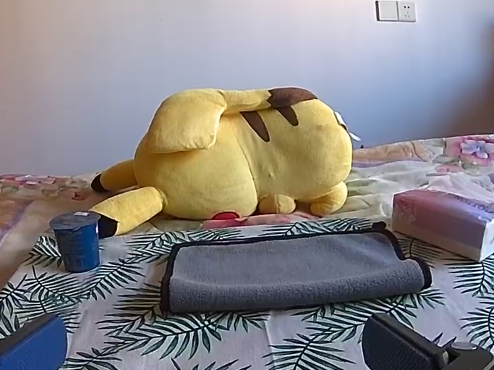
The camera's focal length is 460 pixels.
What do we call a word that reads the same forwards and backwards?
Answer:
A word that reads the same both ways is called a palindrome.
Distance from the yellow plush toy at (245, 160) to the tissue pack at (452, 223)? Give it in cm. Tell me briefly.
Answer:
Roughly 36.0 centimeters in a straight line.
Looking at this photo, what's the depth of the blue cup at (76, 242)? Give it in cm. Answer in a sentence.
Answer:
The camera is 56.7 centimeters from the blue cup at (76, 242).
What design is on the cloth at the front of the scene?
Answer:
The cloth is white with a print of dark green leaves.
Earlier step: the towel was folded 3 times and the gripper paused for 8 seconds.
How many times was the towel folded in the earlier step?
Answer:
3 times
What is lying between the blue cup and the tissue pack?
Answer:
A folded grey towel
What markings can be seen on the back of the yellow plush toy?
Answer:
It has dark brown stripes on its back.
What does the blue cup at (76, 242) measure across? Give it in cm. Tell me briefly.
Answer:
Somewhere near 5.6 centimeters.
